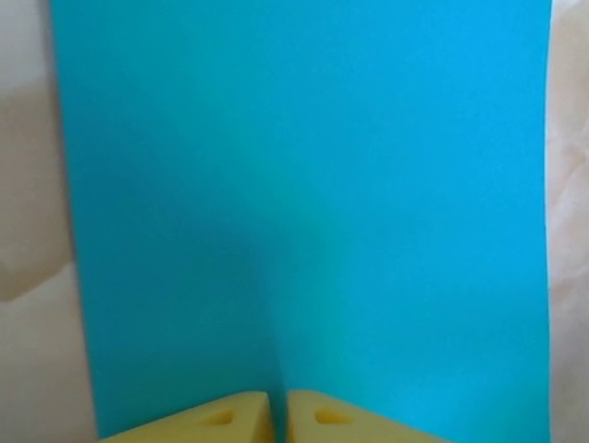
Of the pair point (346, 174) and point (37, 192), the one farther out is point (346, 174).
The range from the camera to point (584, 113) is 121 mm.
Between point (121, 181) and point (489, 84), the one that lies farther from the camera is point (489, 84).
